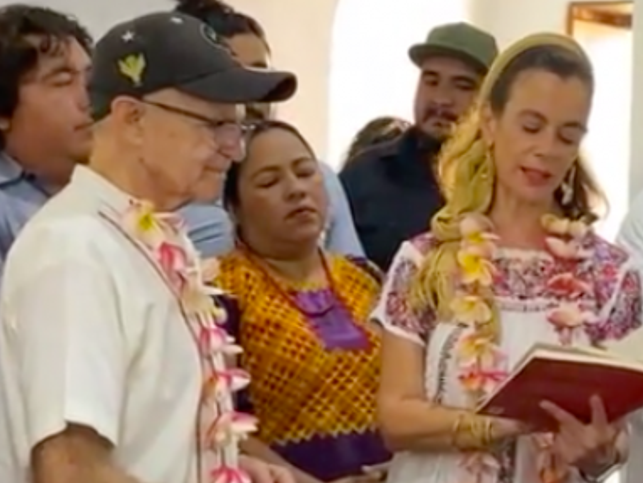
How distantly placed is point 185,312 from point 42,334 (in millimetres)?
219

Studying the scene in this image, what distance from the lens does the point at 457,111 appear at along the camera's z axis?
3569mm

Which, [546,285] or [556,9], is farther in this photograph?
[556,9]

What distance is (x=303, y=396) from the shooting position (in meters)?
2.40

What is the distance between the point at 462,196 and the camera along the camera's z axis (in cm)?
232

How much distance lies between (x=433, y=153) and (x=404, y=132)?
0.17 meters

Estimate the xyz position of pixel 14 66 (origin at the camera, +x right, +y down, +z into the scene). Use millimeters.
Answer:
(-483, -275, 2446)

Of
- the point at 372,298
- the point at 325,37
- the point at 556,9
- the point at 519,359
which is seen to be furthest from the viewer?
the point at 556,9

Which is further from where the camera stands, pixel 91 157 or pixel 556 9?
pixel 556 9

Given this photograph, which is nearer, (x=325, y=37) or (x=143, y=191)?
(x=143, y=191)

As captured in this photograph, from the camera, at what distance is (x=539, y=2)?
20.3 feet

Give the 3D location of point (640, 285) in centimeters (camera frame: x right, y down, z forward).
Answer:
(49, 7, 231)

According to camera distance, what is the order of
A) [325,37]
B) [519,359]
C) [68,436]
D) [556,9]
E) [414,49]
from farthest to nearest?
[556,9] → [325,37] → [414,49] → [519,359] → [68,436]

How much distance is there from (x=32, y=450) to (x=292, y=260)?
85 centimetres

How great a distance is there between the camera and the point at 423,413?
215 cm

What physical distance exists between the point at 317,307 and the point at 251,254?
14 cm

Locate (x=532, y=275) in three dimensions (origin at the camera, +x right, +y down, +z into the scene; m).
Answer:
(0.32, 0.05, 2.24)

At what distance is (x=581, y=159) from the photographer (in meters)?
2.33

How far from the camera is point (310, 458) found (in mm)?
2405

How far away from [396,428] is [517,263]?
31 centimetres

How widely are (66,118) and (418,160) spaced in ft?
4.15

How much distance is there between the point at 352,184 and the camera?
11.8 feet

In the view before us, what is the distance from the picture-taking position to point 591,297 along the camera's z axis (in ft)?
7.31
